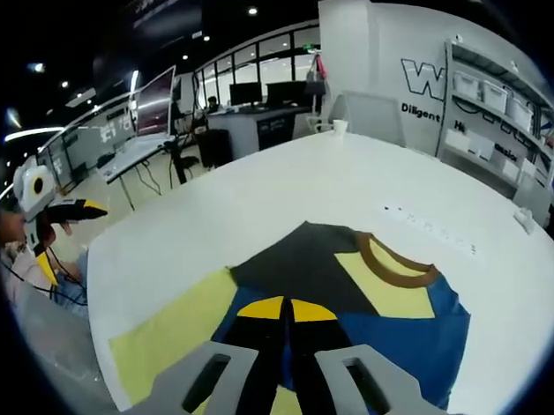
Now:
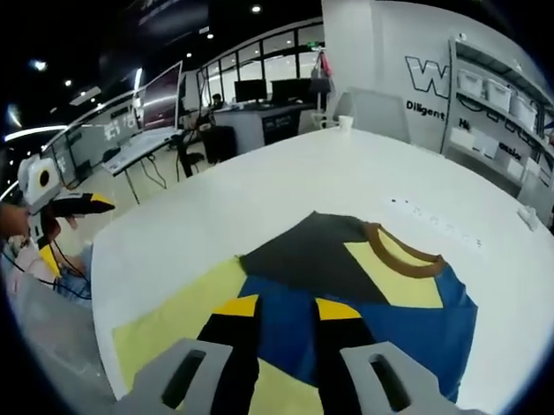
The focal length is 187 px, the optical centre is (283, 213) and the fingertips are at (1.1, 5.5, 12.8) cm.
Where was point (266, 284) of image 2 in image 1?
[257, 296]
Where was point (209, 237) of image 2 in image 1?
[202, 246]
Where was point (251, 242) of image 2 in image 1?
[243, 253]
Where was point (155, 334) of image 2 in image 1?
[152, 341]
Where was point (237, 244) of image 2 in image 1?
[230, 253]
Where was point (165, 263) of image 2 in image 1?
[159, 271]
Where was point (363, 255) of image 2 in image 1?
[354, 266]
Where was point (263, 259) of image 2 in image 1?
[257, 267]
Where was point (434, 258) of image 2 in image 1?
[426, 268]
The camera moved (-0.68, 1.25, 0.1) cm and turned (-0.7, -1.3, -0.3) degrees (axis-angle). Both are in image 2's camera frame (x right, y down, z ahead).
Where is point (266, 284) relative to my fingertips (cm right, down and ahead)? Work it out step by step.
In image 1: (257, 296)
Lens distortion: small
Corrected for the turn = (257, 296) rotated by (0.7, 1.3, 0.3) degrees = (261, 293)
Disparity in y = 293 − 284 = 9 px, too small to triangulate
Depth ≈ 21.4 cm
Right of the camera ≈ -2.0 cm
Down from the camera ≈ 8.6 cm
From the fingertips = (right, down, depth) − fingertips = (-2.0, 8.6, 21.4) − (1.1, 5.5, 12.8) = (-3.1, 3.1, 8.6) cm
Would closing now pinch that exact spot? no
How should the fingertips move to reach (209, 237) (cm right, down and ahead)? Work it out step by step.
In image 1: (202, 246)
Lens distortion: small
Corrected for the turn = (202, 246) rotated by (0.7, 1.3, 0.3) degrees = (207, 243)
Disparity in y = 243 − 237 = 6 px, too small to triangulate
Depth ≈ 29.4 cm
Right of the camera ≈ -12.3 cm
Down from the camera ≈ 3.9 cm
From the fingertips = (right, down, depth) − fingertips = (-12.3, 3.9, 29.4) − (1.1, 5.5, 12.8) = (-13.4, -1.6, 16.6) cm
Would closing now pinch that exact spot? no
